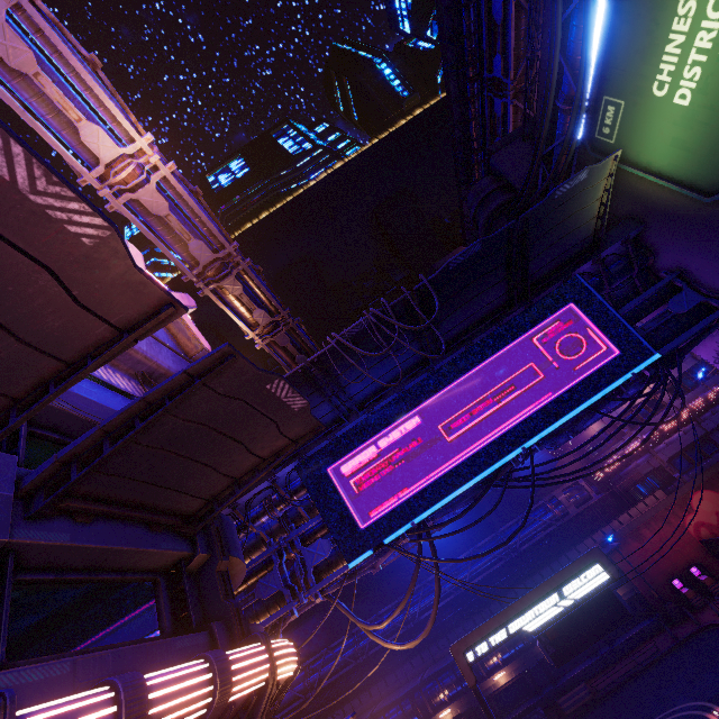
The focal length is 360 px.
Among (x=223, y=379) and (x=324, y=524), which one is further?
(x=324, y=524)

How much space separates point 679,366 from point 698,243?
480 centimetres

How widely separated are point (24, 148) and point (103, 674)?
709 centimetres

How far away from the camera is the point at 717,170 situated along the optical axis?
11.2m

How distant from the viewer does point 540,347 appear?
14.3 m

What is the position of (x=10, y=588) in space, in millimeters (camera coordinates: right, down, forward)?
(-5045, 3306, 5199)

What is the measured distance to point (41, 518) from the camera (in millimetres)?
6004

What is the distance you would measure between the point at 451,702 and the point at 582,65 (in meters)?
39.7

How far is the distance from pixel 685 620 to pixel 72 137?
140 feet

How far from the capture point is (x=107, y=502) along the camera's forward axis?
7.05 meters

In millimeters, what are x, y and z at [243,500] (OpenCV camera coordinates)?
(-4917, 5962, 15203)

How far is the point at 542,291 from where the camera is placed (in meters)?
15.1

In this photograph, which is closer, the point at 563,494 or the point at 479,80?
the point at 563,494

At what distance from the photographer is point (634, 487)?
32.0m

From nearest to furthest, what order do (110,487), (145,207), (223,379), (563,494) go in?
(223,379)
(110,487)
(145,207)
(563,494)

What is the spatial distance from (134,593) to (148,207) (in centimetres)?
1294

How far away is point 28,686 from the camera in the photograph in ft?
15.2

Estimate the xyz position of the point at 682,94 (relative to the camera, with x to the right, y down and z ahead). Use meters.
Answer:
(9.78, -8.01, 10.88)

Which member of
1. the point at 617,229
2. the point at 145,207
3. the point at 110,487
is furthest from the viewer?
the point at 617,229

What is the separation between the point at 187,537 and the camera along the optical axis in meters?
8.74

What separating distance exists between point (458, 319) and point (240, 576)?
38.9ft

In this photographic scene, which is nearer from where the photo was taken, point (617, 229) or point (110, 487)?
point (110, 487)

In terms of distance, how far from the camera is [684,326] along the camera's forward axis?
14.3 meters
